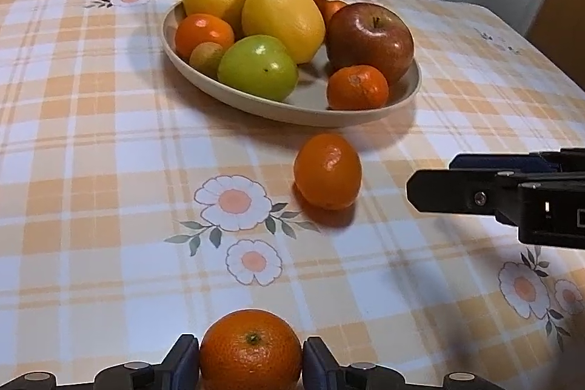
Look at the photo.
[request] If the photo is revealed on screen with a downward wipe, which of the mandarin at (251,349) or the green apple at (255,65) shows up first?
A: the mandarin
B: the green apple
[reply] B
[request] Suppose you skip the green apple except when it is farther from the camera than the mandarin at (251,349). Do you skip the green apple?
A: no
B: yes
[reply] A
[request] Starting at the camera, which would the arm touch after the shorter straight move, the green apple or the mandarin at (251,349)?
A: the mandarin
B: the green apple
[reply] A
